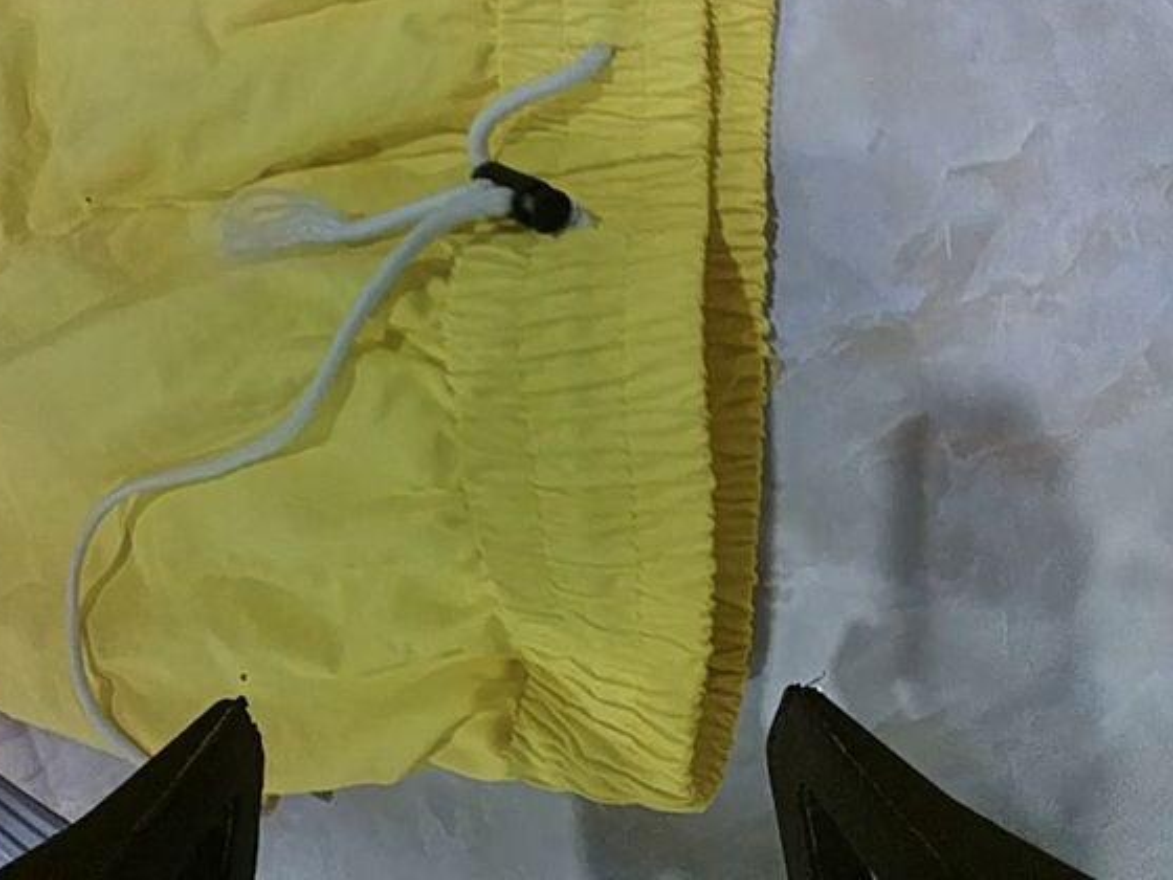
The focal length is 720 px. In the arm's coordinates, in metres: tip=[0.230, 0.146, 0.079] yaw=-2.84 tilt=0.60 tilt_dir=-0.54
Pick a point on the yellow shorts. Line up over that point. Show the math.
Yellow shorts: pixel (516, 533)
Where the gripper would land: (593, 657)
Gap right in the picture ≈ -0.015 m
Gap up in the picture ≈ 0.023 m
Picture right, in the arm's axes = (cos(yaw), sin(yaw)) = (cos(-2.84), sin(-2.84)) = (-0.955, -0.297)
Picture up, in the arm's axes = (-sin(yaw), cos(yaw)) = (0.297, -0.955)
Move = gap right × picture right + gap up × picture up = -0.015 × (-0.955, -0.297) + 0.023 × (0.297, -0.955) = (0.021, -0.018) m
Goal = tip + move = (0.230, 0.146) + (0.021, -0.018) = (0.251, 0.128) m
Length of the move = √(0.021² + (-0.018)²) = 0.028 m
Lined up before the move (within 0.02 m)? 0.028 ≥ 0.02, so no
